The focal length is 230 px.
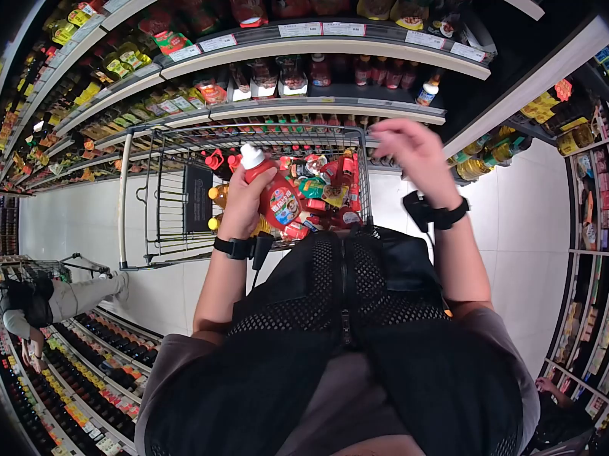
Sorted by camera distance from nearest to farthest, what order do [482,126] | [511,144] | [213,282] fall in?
1. [213,282]
2. [482,126]
3. [511,144]

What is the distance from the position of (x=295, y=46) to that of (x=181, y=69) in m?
0.320

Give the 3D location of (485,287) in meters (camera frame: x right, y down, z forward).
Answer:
(0.309, 0.103, 0.302)

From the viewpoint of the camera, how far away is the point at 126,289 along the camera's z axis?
5.492 ft

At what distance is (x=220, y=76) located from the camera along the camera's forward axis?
774 millimetres

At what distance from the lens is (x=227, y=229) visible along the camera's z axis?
1.234 feet

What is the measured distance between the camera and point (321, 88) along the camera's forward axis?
0.732 m

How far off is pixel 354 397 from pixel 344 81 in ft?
2.922

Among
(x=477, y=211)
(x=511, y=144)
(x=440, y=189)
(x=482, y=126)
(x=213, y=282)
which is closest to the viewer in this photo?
(x=440, y=189)

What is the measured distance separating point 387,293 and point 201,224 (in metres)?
0.804

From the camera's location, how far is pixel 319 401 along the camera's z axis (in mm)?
153

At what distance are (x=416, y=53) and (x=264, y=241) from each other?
21.49 inches

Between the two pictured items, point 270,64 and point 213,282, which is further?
point 270,64

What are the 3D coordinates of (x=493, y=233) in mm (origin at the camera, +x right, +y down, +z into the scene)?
(1411, 36, 1329)

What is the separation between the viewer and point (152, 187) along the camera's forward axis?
26.21 inches

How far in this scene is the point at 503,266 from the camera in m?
1.289

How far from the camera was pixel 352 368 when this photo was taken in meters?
0.175

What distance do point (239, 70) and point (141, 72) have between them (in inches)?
13.15

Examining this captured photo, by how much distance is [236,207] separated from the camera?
14.43 inches

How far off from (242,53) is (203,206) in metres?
0.606

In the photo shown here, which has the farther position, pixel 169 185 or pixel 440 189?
pixel 169 185

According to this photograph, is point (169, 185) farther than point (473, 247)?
Yes

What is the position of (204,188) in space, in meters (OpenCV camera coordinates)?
(-0.408, -0.160, 0.881)
